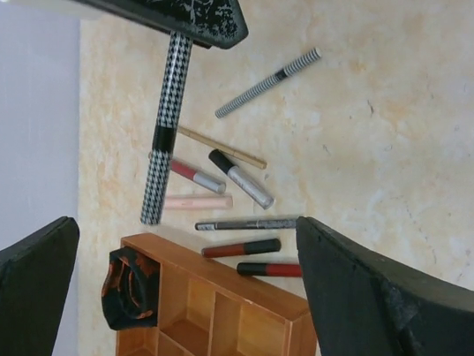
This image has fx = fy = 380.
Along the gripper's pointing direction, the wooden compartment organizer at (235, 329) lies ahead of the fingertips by 0.06 metres.
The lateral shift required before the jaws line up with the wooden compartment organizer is 0.05 metres to the right.
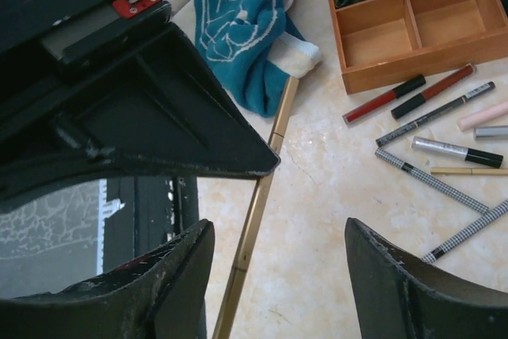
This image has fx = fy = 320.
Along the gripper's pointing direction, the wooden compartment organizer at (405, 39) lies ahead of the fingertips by 0.32 metres.
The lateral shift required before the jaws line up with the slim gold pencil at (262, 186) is 0.01 metres to the left.
